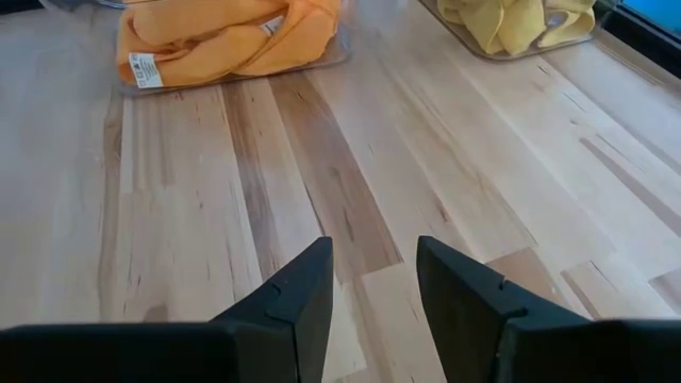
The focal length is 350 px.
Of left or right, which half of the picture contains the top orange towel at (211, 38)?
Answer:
Left.
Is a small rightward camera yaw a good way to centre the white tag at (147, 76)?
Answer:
No.
